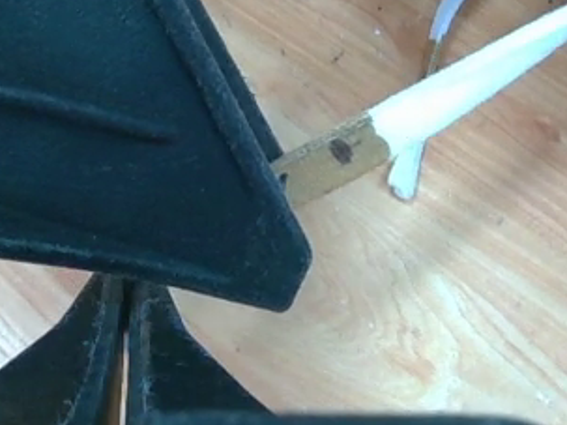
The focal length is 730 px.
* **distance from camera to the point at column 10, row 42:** 3.8 inches.
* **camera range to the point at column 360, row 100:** 9.8 inches.
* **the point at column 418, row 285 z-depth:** 9.1 inches.
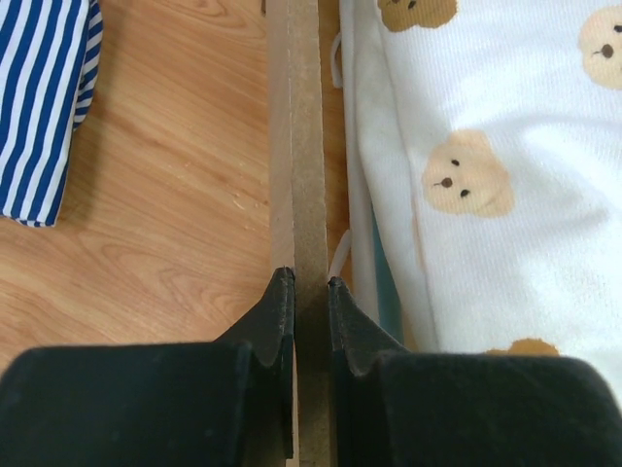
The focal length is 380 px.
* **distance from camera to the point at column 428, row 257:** 6.8 inches.
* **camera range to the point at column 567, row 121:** 6.6 inches.
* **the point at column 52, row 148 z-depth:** 8.9 inches.
